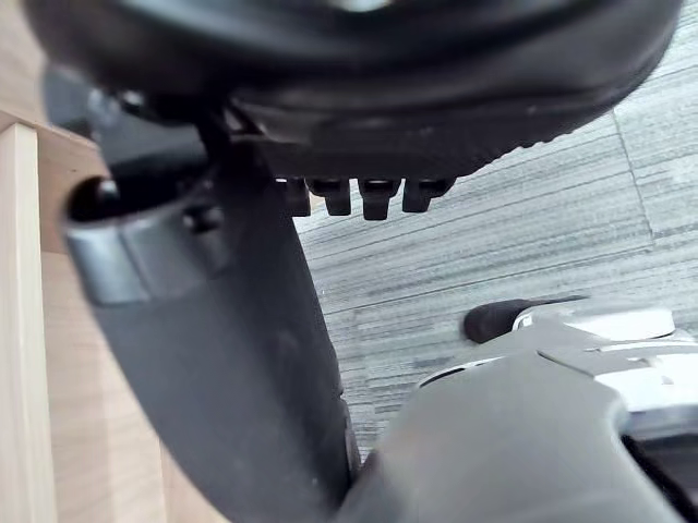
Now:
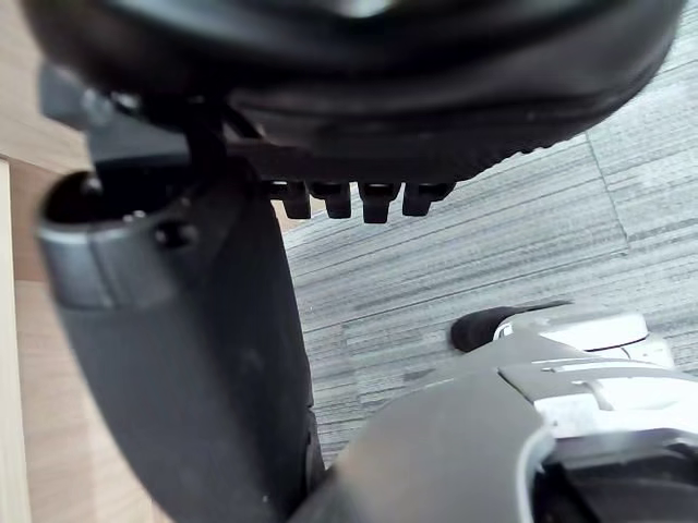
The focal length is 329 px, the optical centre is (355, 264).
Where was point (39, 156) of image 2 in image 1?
hidden
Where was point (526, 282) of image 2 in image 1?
[544, 275]
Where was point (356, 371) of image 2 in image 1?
[365, 356]
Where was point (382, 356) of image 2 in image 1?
[392, 343]
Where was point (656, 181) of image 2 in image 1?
[686, 177]
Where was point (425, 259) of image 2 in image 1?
[441, 248]
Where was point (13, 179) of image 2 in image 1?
[38, 148]
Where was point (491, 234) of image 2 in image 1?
[511, 225]
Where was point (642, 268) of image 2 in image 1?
[666, 266]
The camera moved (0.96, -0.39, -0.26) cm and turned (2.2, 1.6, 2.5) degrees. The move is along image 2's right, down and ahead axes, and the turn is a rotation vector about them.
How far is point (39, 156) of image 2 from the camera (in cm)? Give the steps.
In image 1: hidden, so can't triangulate
Depth ~ 30.0 cm
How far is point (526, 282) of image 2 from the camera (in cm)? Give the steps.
In image 1: (544, 275)
Lens distortion: small
Without the rotation = (544, 275) rotated by (-2.2, -1.6, -2.5) degrees = (533, 279)
Parallax in x = 533 - 526 = 7 px, too small to triangulate
Depth ~ 53.7 cm
